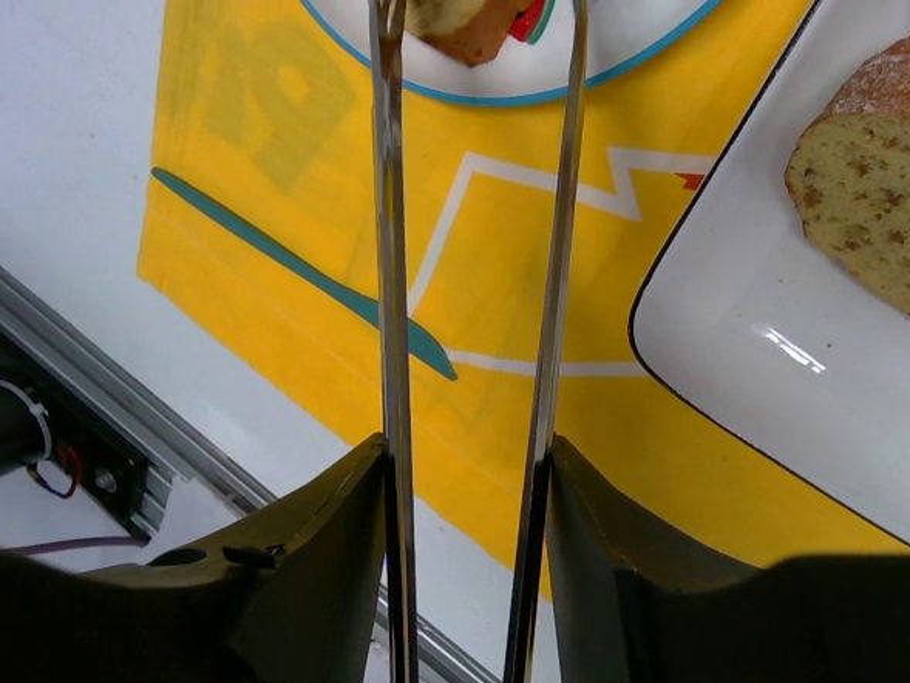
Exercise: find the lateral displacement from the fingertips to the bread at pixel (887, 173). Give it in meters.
right by 0.101 m
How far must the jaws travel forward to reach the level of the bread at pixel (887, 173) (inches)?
2.0 in
